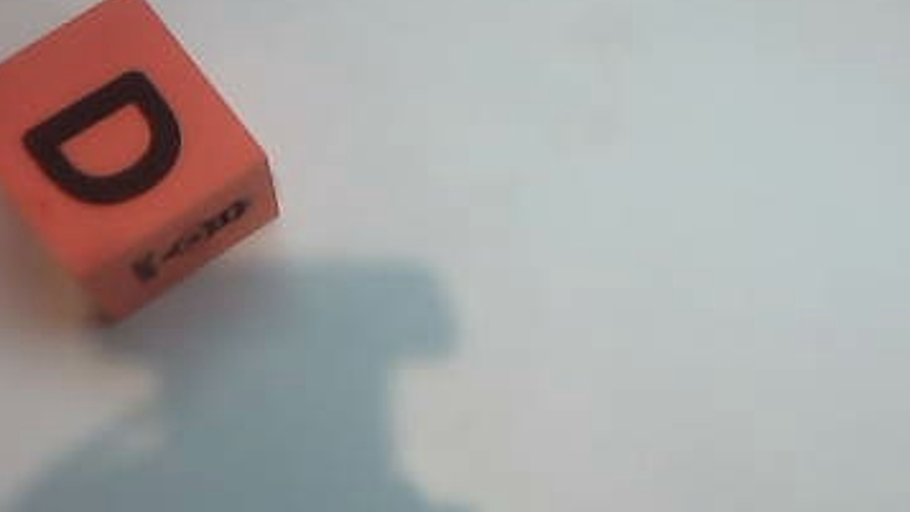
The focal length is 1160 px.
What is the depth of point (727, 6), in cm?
36.9
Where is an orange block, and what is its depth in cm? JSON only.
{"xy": [100, 128], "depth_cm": 26.8}
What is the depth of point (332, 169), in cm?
33.1
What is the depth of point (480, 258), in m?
0.337
